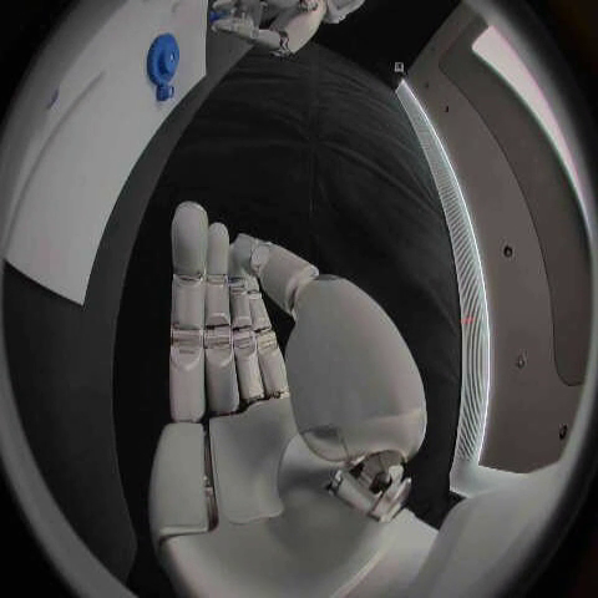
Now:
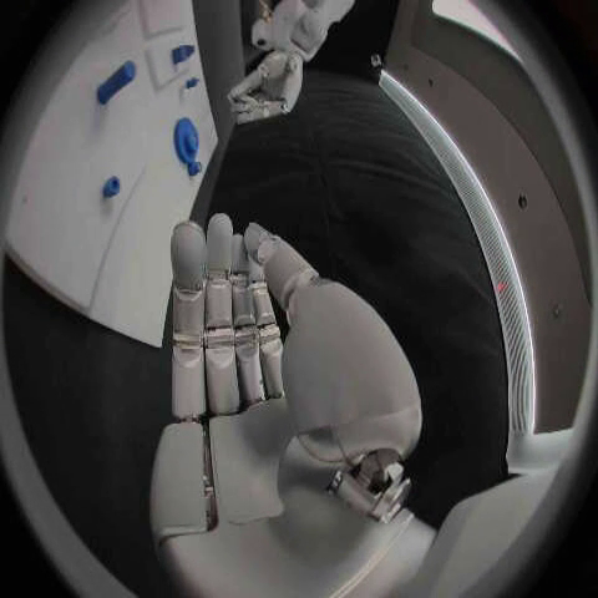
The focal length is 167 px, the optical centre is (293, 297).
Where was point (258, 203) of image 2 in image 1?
[242, 162]
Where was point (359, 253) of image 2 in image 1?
[338, 245]
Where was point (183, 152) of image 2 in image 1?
[155, 71]
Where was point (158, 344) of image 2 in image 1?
[80, 299]
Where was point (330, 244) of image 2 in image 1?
[310, 227]
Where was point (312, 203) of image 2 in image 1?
[299, 179]
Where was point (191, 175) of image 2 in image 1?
[159, 98]
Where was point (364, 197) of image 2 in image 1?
[355, 191]
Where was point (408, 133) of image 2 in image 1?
[412, 147]
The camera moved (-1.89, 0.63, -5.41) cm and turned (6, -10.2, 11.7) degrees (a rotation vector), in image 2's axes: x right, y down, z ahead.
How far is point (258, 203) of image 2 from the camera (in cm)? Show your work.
Same point in image 1: (242, 162)
Lens distortion: too large to triangulate
Depth ≈ 75.0 cm
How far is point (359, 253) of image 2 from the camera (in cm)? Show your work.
Same point in image 1: (338, 245)
Lens distortion: too large to triangulate
Depth ≈ 72.1 cm
